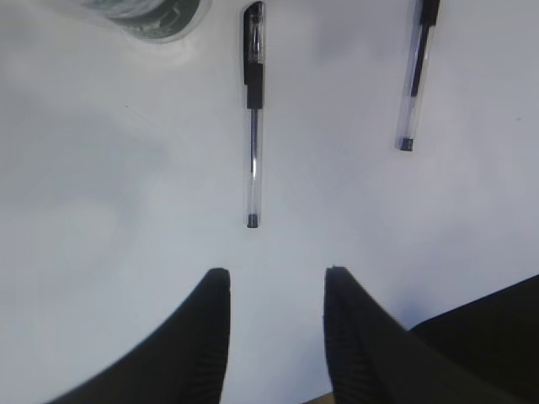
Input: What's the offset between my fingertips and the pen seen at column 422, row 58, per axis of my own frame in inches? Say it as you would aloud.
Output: Right four inches, up two inches and forward eight inches.
